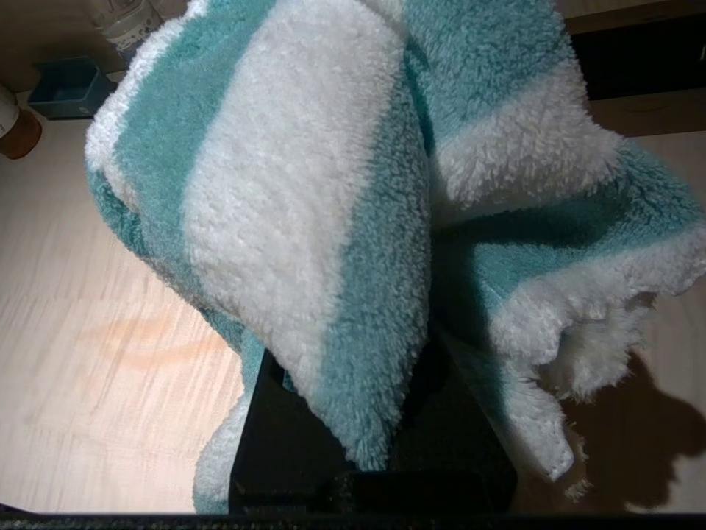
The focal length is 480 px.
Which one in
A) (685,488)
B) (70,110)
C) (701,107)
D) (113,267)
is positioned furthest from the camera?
(70,110)

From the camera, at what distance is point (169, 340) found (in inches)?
16.49

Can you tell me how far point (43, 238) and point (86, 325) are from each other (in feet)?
0.50

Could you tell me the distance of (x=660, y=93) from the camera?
38.1 centimetres

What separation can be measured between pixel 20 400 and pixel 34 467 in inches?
2.92

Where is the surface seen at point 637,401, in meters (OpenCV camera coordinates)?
(0.174, 0.084, 0.306)

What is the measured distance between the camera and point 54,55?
59.3 centimetres

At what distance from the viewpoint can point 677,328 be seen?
0.32 metres

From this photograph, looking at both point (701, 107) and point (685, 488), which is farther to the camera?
point (701, 107)

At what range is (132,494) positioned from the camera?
1.210 ft

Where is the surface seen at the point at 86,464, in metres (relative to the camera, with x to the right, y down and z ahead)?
(-0.235, 0.175, 0.391)

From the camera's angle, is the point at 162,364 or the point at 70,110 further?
the point at 70,110

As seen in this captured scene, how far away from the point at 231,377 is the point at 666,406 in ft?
0.99

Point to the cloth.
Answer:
[291,185]

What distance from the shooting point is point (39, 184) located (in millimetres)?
571

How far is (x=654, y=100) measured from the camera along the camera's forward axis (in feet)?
1.25

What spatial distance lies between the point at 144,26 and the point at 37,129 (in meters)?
0.26

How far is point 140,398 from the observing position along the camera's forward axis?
1.322 feet
